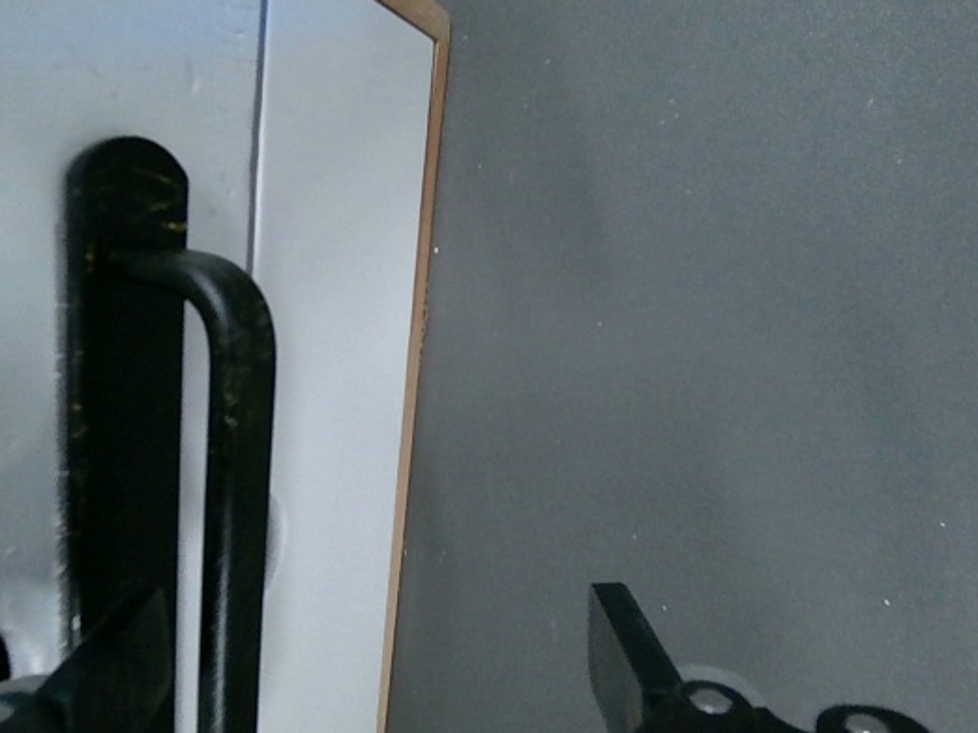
To point the jaws dead-on at the handle @ [223, 520], how much should they move horizontally and vertically in the end effector's frame (centimetres)? A rough figure will do. Number only. Count right and up as positive.
[-3, 3]
